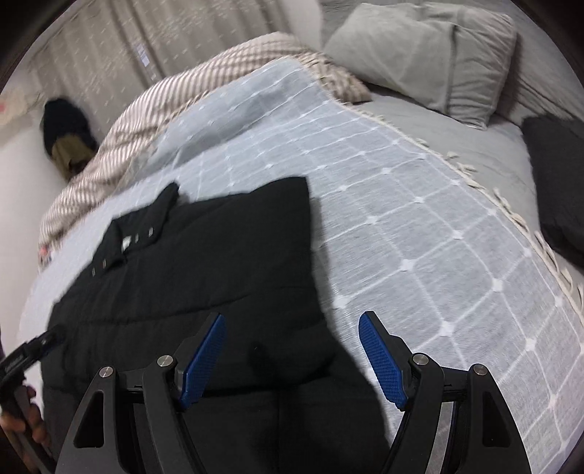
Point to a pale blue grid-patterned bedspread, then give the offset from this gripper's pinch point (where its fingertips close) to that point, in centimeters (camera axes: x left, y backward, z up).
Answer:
(419, 218), offset (-11.9, -6.1, 6.8)

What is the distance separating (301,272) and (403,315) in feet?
0.265

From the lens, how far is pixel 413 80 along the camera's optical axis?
0.335m

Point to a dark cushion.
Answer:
(558,182)

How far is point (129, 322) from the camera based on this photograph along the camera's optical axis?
19.1cm

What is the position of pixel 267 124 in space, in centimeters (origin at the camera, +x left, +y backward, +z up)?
(6.2, -46.0, 29.5)

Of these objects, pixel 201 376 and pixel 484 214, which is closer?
pixel 201 376

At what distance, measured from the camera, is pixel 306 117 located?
0.422m

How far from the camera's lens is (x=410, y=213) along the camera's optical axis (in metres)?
0.197

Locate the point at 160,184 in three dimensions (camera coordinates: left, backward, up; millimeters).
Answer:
(329, -462, 166)

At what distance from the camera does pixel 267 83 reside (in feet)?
1.421

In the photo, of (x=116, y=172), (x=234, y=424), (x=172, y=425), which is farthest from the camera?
(x=116, y=172)

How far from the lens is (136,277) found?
0.755 feet

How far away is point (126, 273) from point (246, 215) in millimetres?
199

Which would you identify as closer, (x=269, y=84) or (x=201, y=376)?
(x=201, y=376)

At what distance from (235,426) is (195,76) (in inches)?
29.02

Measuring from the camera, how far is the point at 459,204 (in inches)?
7.25

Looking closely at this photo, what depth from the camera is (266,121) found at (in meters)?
0.465

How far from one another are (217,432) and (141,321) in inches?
5.59
